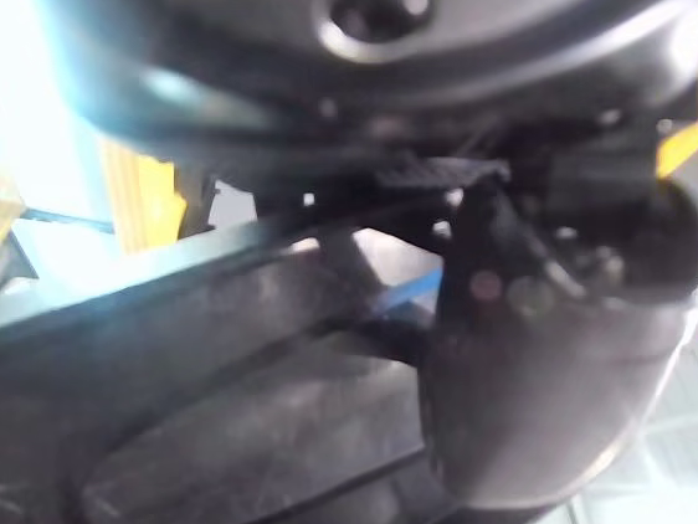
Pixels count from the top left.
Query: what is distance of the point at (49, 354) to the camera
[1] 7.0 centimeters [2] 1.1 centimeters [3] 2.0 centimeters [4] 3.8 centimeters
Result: [1] 7.0 centimeters
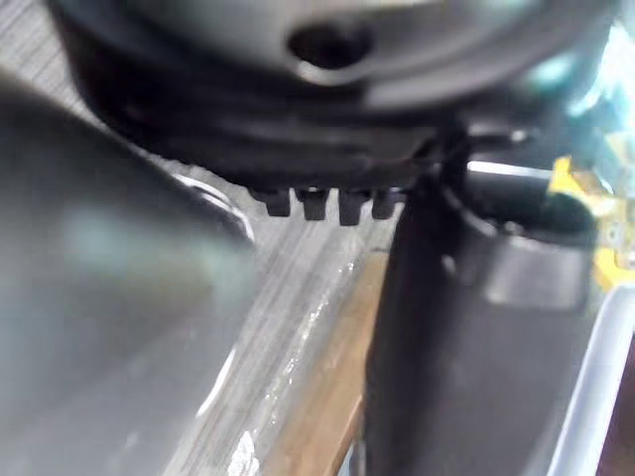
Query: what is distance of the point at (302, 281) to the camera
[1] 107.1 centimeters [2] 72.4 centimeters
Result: [2] 72.4 centimeters
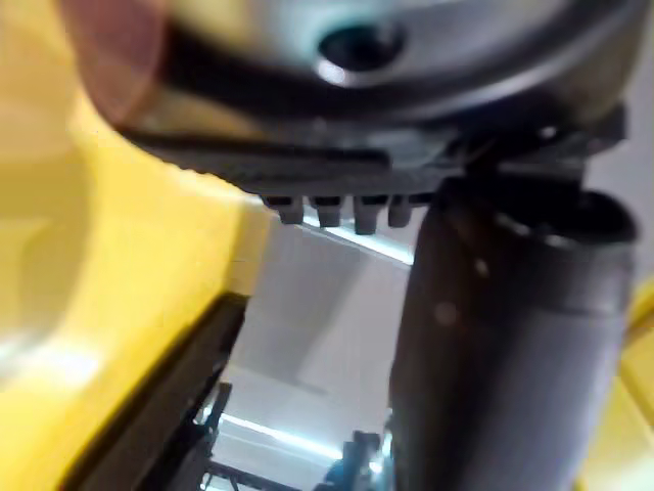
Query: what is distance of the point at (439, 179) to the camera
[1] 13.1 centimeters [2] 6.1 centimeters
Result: [2] 6.1 centimeters
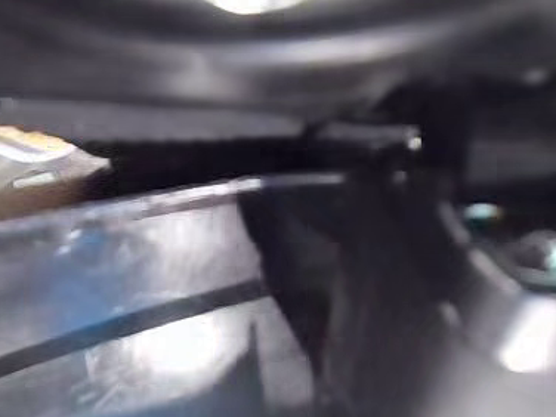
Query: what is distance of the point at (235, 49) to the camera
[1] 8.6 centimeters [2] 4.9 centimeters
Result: [2] 4.9 centimeters
